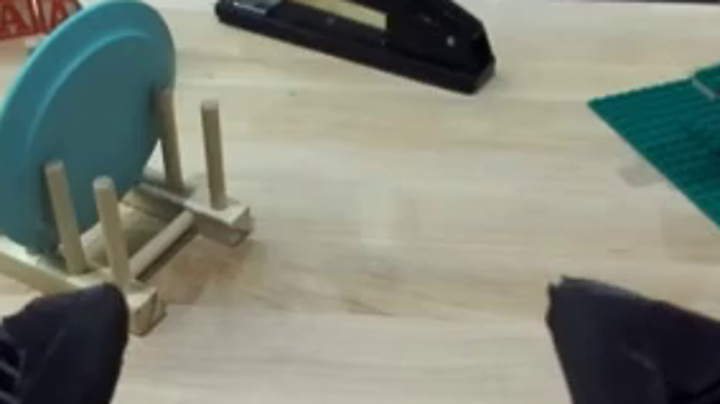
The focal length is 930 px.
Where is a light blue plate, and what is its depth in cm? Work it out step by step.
Pixel: (75, 120)
Opposite edges: (20, 243), (140, 4)
Apparent size = sqrt((140 - 20)^2 + (243 - 4)^2) = 267 px
True size: about 10.8 cm
Depth = focal length * true size / apparent size = 930 * 10.8 / 267 = 37.6 cm
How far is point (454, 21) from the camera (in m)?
0.53
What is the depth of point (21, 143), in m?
0.35
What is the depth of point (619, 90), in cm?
54.1
